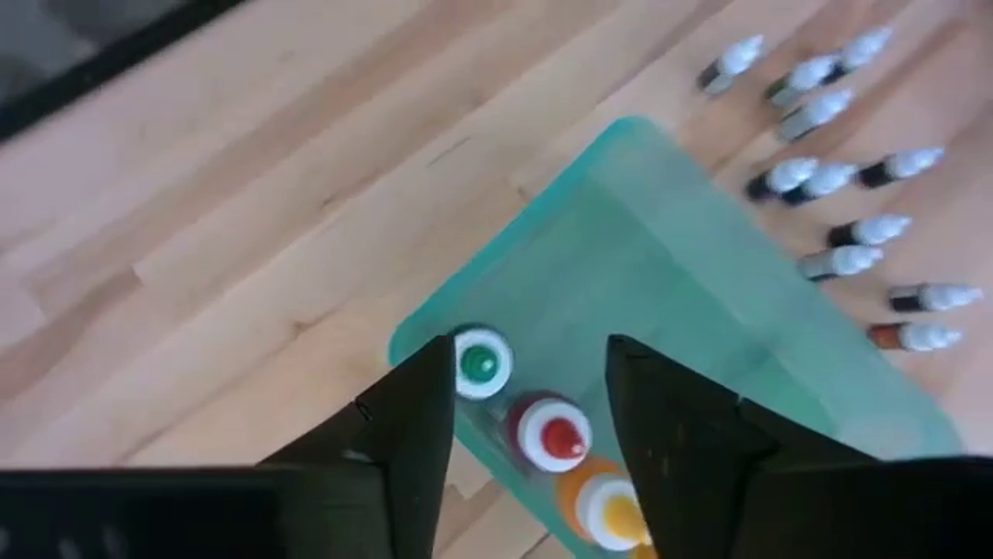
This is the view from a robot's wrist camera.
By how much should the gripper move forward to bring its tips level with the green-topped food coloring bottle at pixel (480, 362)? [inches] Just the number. 3.1
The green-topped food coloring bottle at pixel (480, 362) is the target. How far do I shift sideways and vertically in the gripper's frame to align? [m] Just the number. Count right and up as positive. [-0.016, -0.044]
